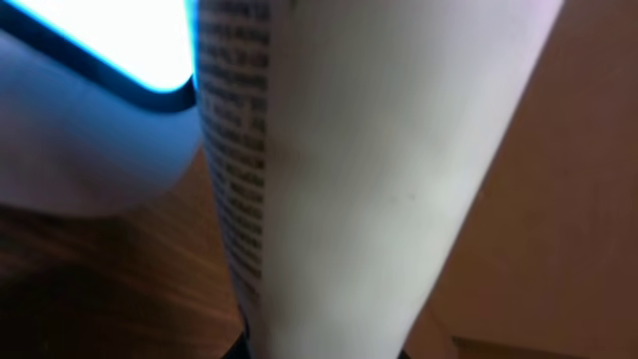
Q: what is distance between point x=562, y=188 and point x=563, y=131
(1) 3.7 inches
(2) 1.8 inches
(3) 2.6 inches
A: 3
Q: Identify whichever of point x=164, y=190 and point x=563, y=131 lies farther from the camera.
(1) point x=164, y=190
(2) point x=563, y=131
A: 2
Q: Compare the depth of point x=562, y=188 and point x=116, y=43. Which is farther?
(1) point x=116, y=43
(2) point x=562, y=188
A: 2
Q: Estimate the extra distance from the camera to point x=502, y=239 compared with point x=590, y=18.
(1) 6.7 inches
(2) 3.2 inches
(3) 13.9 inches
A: 1
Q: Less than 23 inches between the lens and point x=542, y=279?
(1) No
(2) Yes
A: 2
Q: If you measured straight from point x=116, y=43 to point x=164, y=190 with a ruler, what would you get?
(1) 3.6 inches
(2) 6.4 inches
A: 1
